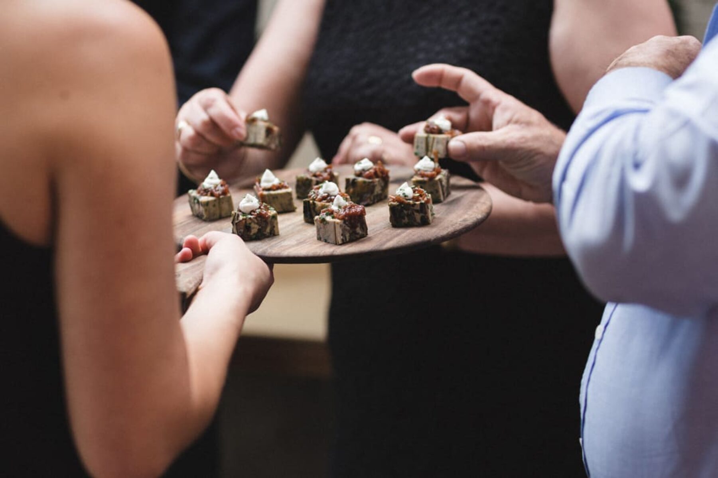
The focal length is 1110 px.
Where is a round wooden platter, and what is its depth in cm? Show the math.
Pixel: (378, 224)
Edges: (176, 235), (490, 211)
Size in the image = √((490 − 176)² + (235 − 211)²) = 315 px
Real size ≈ 33.7 cm
Distance from the camera = focal length × real size / size in the image = 1110 × 33.7 / 315 = 118.8 cm
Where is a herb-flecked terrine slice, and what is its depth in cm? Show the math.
Pixel: (341, 222)
Edges: (316, 228), (365, 216)
Size in the image = √((365 − 316)² + (228 − 216)²) = 50 px
Real size ≈ 5.2 cm
Distance from the camera = focal length × real size / size in the image = 1110 × 5.2 / 50 = 115.4 cm
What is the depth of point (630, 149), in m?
0.833
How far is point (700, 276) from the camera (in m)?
0.841
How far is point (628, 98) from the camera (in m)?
0.886
